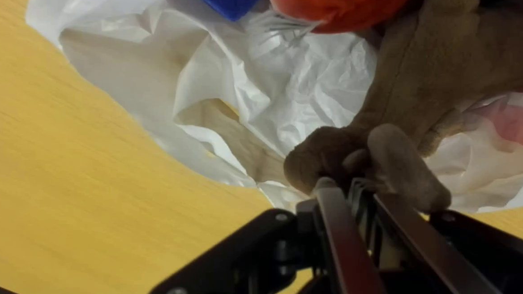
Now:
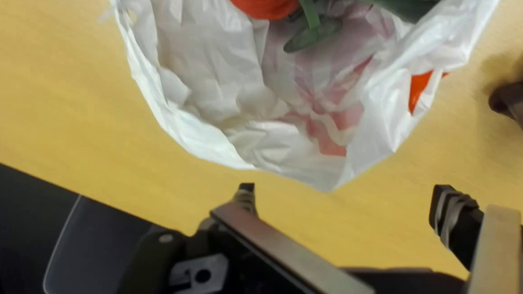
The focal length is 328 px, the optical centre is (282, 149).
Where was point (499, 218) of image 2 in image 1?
moved
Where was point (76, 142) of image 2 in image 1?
[20, 240]
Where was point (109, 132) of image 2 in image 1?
[60, 230]
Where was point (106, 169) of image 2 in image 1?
[58, 272]
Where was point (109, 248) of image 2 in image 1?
out of view
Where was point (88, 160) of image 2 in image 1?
[36, 261]
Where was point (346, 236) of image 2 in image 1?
out of view
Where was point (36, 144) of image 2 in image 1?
out of view
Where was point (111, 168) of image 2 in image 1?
[63, 271]
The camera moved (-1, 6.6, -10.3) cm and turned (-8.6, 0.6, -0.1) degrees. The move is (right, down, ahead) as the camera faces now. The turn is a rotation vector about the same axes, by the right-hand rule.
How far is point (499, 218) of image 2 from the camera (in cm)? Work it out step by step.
Same point in image 1: it moved, so can't triangulate
Estimated depth ≈ 11.6 cm
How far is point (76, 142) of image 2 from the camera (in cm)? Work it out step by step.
Same point in image 1: (20, 240)
Lens distortion: small
With the camera's turn undone = (20, 240) rotated by (8.6, -0.6, 0.1) degrees = (22, 189)
Disparity in x = 22 - 76 = -54 px
Pixels from centre = 22 - 282 = -260 px
Depth = (focal length × move right - pixels from centre × move ahead) / disparity = (328 × (-1) - (-260) × (-10.3)) / (-54) = (-328 - 2678) / (-54) = -3006 / (-54) = 55.7 cm
